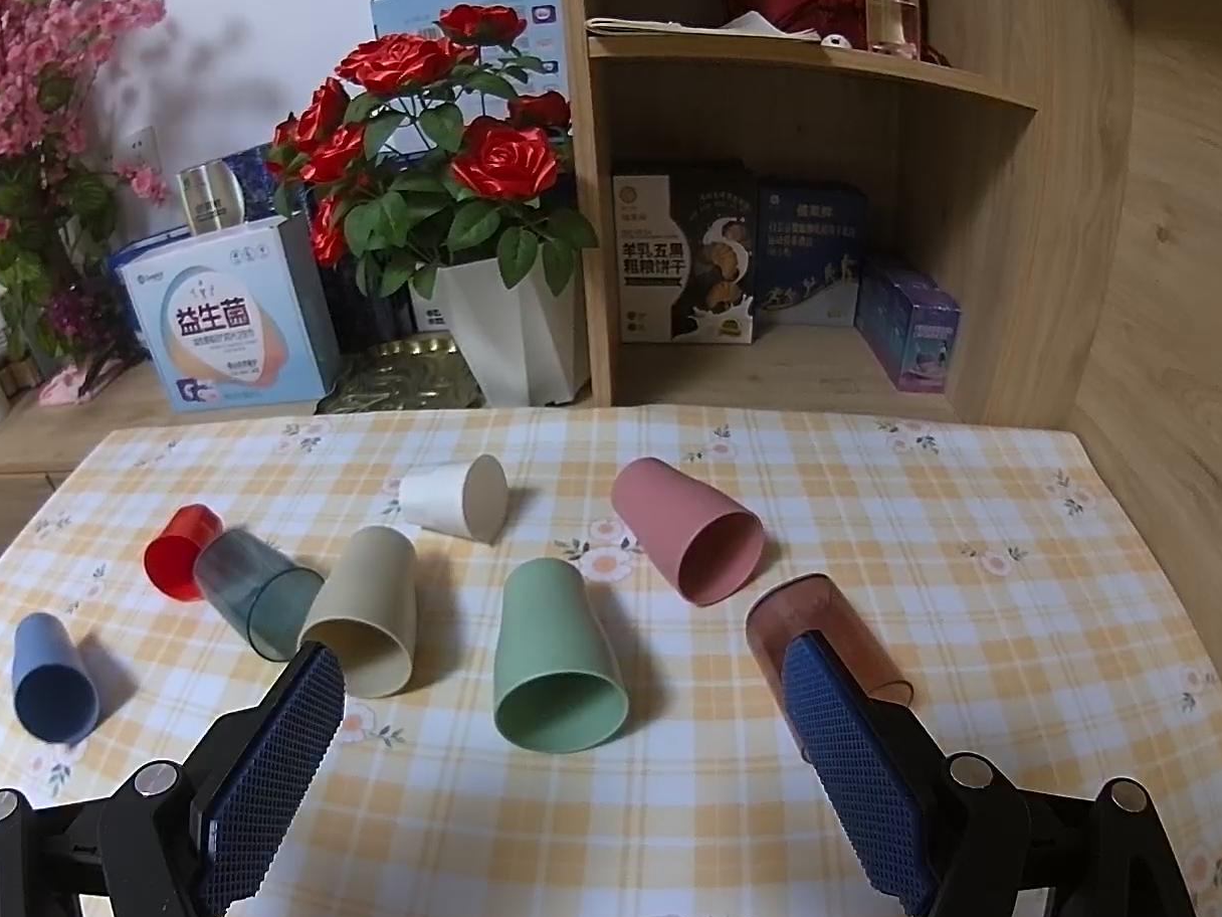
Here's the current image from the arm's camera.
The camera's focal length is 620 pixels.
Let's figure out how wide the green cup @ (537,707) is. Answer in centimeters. approximately 6.2 centimetres
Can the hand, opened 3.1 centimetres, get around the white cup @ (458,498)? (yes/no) no
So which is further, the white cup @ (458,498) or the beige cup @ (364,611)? the white cup
